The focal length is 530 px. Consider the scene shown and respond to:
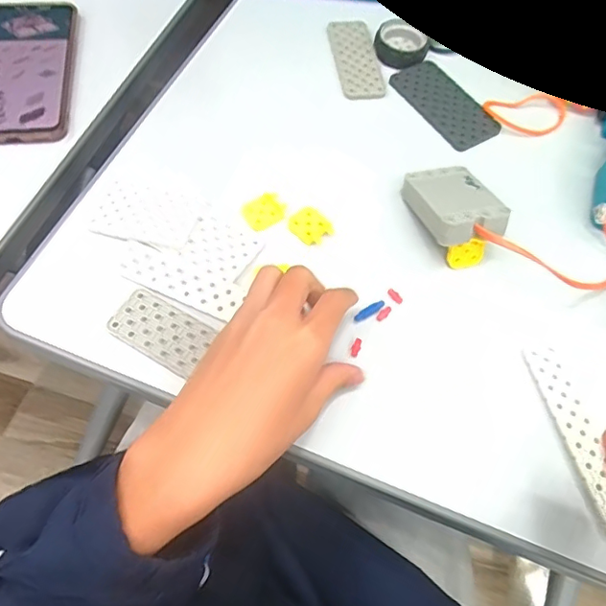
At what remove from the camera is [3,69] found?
1.419 feet

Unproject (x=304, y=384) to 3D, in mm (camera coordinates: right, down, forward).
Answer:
(1, 42, 274)

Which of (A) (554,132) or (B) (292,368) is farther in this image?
(A) (554,132)

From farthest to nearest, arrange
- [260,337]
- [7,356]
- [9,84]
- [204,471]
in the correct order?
[7,356], [9,84], [260,337], [204,471]

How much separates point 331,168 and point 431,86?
135 mm

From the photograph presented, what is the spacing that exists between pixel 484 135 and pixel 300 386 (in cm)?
29.7

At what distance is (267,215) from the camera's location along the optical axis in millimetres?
391

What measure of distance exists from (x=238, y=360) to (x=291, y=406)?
0.117 ft

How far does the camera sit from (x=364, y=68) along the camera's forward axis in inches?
18.71

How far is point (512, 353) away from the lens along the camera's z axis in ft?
1.169

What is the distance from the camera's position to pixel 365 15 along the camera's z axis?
0.510m

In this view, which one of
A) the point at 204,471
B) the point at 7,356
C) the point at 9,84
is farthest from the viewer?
the point at 7,356

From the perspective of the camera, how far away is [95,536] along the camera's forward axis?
0.244 metres

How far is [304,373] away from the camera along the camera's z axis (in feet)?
0.890

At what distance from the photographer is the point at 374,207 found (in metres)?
0.403

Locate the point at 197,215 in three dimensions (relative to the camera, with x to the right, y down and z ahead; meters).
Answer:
(-0.076, -0.063, 0.385)

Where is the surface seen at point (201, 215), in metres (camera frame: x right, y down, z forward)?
(-0.073, -0.063, 0.385)

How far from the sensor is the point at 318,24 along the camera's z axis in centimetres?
49.8

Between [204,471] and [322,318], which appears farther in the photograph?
[322,318]

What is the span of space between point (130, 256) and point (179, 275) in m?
0.035

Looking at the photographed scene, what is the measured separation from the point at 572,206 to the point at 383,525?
297 millimetres

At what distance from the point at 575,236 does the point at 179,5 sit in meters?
0.410

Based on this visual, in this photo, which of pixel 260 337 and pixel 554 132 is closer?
pixel 260 337
